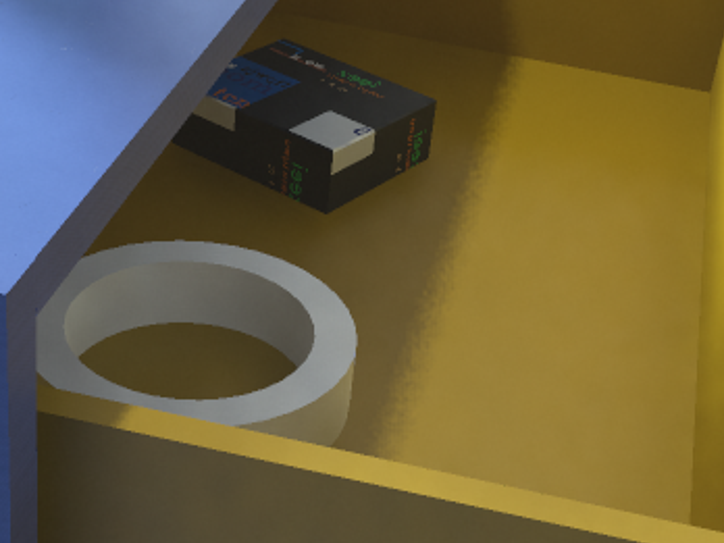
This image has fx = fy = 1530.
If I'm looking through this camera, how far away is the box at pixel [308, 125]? 588 mm.
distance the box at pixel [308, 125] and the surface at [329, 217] 36 mm.
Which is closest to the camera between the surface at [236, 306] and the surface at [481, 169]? The surface at [236, 306].
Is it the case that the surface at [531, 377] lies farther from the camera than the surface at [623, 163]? No.
